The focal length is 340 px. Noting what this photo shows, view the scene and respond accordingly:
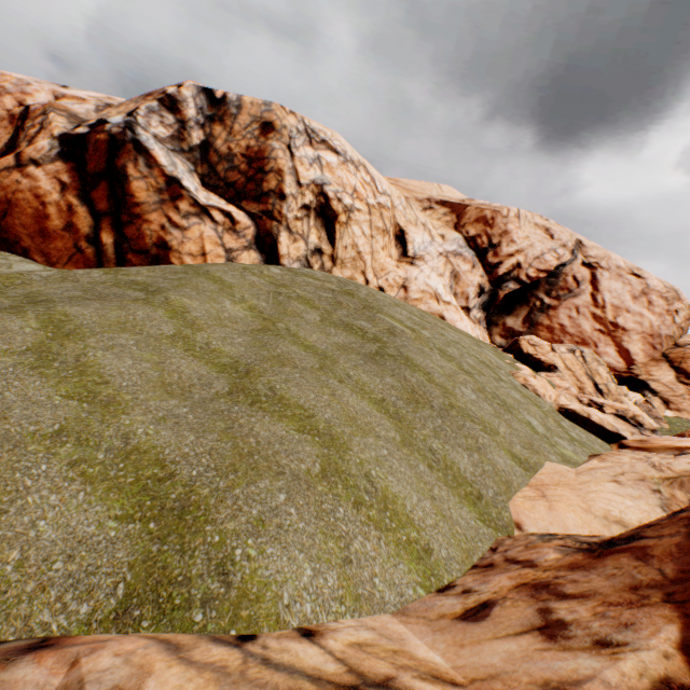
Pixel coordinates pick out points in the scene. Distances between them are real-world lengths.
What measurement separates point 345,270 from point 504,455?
18.2 m

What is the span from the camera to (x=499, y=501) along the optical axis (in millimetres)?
8195

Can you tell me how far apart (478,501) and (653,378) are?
3644 cm

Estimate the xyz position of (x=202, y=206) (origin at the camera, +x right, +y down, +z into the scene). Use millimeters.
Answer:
(-8255, -8006, 19938)

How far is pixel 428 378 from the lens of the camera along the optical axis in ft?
39.3

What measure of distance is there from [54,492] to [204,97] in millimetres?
26054

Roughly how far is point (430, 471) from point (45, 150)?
2635 centimetres

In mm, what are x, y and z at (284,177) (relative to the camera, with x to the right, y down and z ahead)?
(-3851, -10600, 21812)

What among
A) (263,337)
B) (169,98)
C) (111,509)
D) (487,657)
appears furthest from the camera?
(169,98)

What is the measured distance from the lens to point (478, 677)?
8.78ft

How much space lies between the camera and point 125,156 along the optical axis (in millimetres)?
19031

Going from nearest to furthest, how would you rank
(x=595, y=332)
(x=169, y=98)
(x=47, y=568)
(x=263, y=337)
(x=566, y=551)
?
(x=47, y=568) → (x=566, y=551) → (x=263, y=337) → (x=169, y=98) → (x=595, y=332)

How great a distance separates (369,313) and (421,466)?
9620 millimetres

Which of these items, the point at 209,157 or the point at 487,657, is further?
the point at 209,157

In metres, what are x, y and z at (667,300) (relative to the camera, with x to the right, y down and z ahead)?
(34.48, -4.78, 36.84)

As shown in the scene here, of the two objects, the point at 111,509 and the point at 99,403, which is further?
the point at 99,403

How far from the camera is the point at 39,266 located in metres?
19.5

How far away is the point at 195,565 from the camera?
3.98m

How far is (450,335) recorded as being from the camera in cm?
1833

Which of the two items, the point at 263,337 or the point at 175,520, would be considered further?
the point at 263,337

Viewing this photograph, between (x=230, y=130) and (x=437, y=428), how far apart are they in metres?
22.9

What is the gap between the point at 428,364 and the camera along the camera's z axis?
13.2 meters

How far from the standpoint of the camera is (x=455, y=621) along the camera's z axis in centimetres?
376
